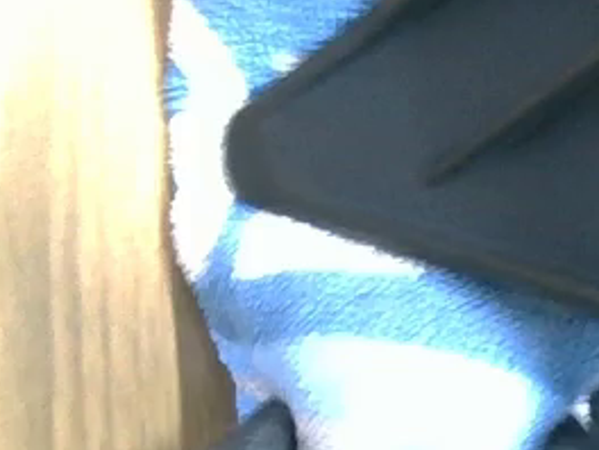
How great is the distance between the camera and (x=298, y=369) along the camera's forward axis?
12.5 centimetres

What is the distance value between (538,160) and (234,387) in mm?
66

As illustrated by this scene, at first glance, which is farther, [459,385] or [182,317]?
[182,317]

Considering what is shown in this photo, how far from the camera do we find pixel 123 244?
0.444ft

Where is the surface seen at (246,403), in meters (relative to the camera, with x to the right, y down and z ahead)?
(-0.008, 0.028, 0.140)

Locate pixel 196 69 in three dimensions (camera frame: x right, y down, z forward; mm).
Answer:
(-15, -23, 140)

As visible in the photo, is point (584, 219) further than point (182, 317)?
No

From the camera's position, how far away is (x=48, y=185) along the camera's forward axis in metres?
0.13

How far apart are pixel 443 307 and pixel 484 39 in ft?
0.12

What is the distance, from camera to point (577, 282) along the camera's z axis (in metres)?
0.11

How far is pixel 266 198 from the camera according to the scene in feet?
0.43

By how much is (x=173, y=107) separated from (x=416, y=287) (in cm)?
4.7

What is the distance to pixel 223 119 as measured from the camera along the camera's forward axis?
13.8cm

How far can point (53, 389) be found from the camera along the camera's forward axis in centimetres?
12.7

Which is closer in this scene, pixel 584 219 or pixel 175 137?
pixel 584 219

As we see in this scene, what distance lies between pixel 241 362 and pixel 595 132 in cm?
6.2

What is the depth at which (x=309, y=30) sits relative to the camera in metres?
0.13

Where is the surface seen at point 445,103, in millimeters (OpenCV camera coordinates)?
(20, -16, 120)

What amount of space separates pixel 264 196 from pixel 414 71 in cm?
2.8

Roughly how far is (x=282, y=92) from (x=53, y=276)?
1.60 inches

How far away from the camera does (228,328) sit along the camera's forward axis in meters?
0.13
